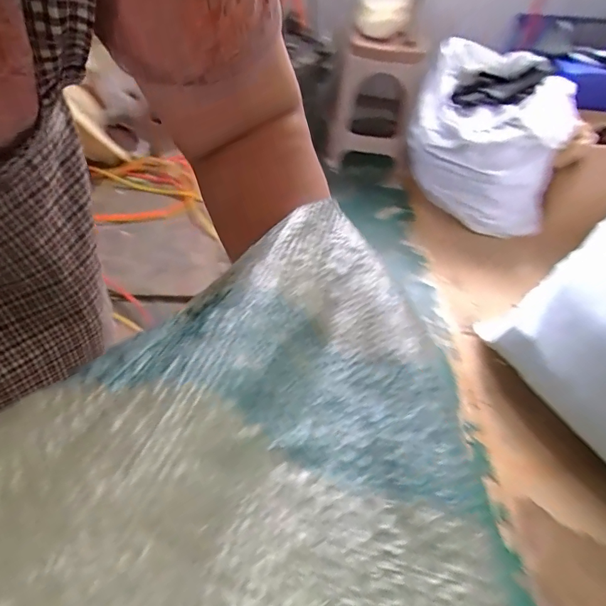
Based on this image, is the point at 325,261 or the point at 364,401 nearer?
the point at 364,401

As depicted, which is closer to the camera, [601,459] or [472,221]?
[601,459]

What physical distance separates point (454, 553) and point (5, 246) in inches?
18.94

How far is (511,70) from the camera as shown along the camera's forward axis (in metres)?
1.42

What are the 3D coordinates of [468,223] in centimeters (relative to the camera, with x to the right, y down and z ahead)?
(59.8, -28.6, 160.3)

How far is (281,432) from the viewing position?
15.6cm

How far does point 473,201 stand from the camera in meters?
1.56

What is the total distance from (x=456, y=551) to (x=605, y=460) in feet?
3.85

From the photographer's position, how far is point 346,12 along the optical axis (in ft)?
5.11

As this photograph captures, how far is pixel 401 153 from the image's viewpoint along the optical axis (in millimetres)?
1687

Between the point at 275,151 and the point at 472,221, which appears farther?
the point at 472,221

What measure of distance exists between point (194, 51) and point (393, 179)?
1602 mm

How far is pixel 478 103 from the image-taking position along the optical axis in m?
1.35

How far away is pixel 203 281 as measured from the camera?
126.2cm

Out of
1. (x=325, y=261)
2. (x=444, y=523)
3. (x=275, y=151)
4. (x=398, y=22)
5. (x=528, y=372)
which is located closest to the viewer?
(x=444, y=523)

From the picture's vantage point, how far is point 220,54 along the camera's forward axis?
229 millimetres

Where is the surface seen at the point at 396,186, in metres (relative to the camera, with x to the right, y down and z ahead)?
(0.363, -0.456, 1.733)

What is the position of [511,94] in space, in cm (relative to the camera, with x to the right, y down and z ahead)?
(63.2, -63.2, 134.6)

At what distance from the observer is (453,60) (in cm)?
135.9

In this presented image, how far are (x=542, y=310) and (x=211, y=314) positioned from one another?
4.393 feet

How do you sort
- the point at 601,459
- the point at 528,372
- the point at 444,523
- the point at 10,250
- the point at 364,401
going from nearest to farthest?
1. the point at 444,523
2. the point at 364,401
3. the point at 10,250
4. the point at 601,459
5. the point at 528,372

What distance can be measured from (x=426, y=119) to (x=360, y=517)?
4.962 ft

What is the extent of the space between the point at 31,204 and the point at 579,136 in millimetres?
1600
